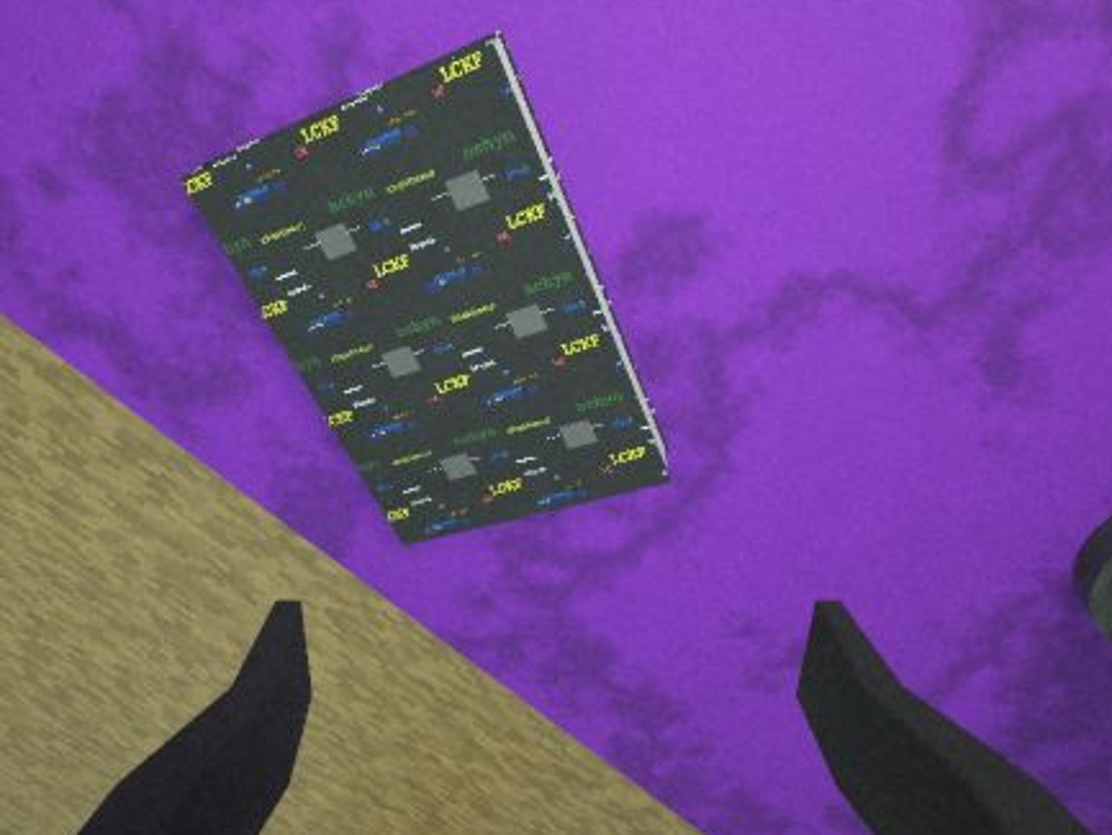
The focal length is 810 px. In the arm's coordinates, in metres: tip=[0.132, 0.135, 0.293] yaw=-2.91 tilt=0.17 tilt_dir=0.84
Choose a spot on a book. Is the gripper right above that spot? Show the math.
Book: pixel (440, 299)
Where the gripper would land: (599, 186)
Error right in the picture ≈ -0.062 m
Error up in the picture ≈ -0.043 m
Picture right, in the arm's axes = (cos(yaw), sin(yaw)) = (cos(-2.91), sin(-2.91)) = (-0.973, -0.230)
Picture up, in the arm's axes = (-sin(yaw), cos(yaw)) = (0.230, -0.973)
Move = error right × picture right + error up × picture up = -0.062 × (-0.973, -0.230) + (-0.043) × (0.230, -0.973) = (0.050, 0.056) m
Goal = tip + move = (0.132, 0.135) + (0.050, 0.056) = (0.182, 0.191) m
Distance to move = √(0.050² + 0.056²) = 0.075 m
Lined up (within 0.02 m)? 0.075 ≥ 0.02, so no
